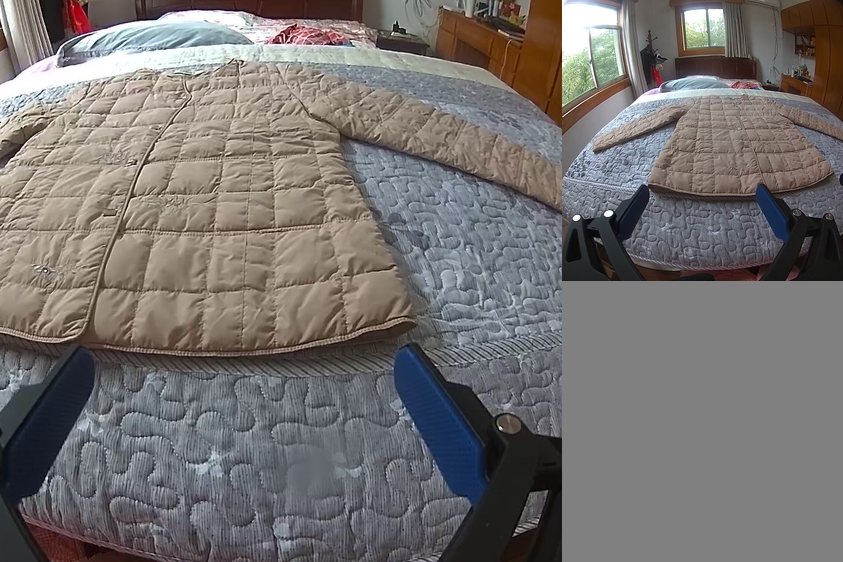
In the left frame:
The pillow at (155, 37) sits 963 millimeters from the camera.
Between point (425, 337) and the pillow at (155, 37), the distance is 1212 millimeters.
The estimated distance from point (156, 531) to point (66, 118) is 563 millimeters.
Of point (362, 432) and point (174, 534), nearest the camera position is point (174, 534).
